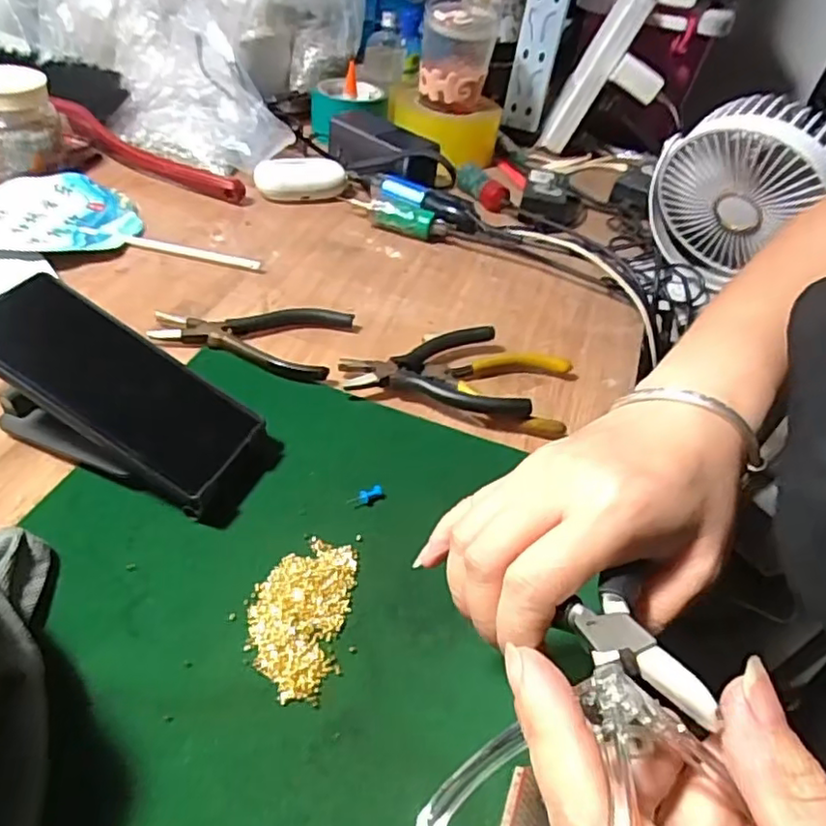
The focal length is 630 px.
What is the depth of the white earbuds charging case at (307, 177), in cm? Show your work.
Edge pixels: (253, 182), (348, 177)
Real size across the line of sight ≈ 9.7 cm
Size in the image = √((348 - 253)² + (182 - 177)²) = 95 px
Depth = focal length · real size / size in the image = 630 · 9.7 / 95 = 64.3 cm
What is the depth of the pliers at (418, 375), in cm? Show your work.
Edge pixels: (339, 366), (531, 405)
Real size across the line of sight ≈ 14.0 cm
Size in the image = √((531 - 339)² + (405 - 366)²) = 196 px
Depth = focal length · real size / size in the image = 630 · 14.0 / 196 = 45.0 cm
